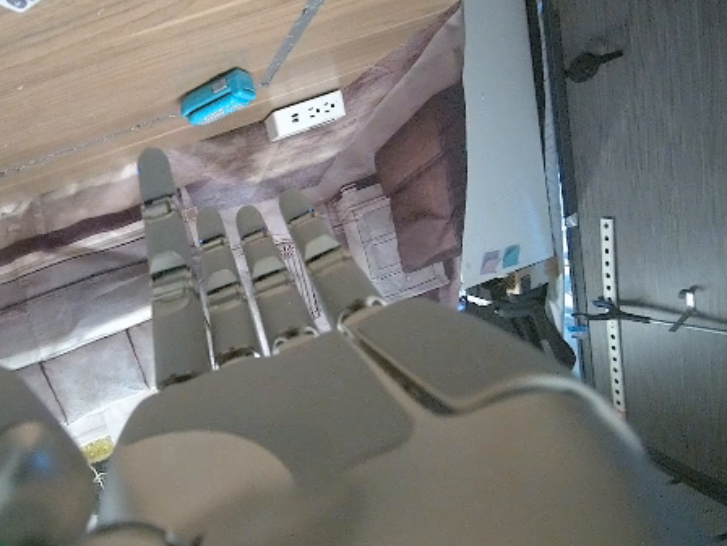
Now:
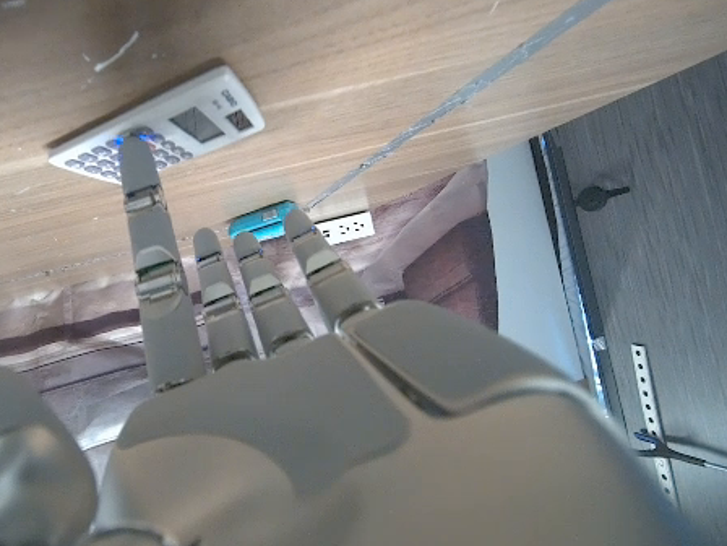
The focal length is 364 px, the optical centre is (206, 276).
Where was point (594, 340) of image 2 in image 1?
[567, 218]
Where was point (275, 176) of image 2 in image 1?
[207, 24]
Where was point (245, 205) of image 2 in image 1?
[191, 74]
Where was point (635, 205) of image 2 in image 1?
[625, 71]
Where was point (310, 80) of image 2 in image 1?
out of view
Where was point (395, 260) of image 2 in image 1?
[367, 143]
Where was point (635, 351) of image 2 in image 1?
[603, 225]
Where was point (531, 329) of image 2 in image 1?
[503, 210]
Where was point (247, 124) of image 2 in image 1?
out of view
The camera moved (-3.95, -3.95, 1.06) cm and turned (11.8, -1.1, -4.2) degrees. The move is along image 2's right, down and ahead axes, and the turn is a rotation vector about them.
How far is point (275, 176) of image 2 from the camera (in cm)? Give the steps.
Match in image 1: (207, 24)
Lens distortion: small, but non-square pixels can throw off triangulation
Depth ≈ 29.5 cm
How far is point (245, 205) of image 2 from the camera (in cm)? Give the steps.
Match in image 1: (191, 74)
Lens distortion: small, but non-square pixels can throw off triangulation
Depth ≈ 38.1 cm
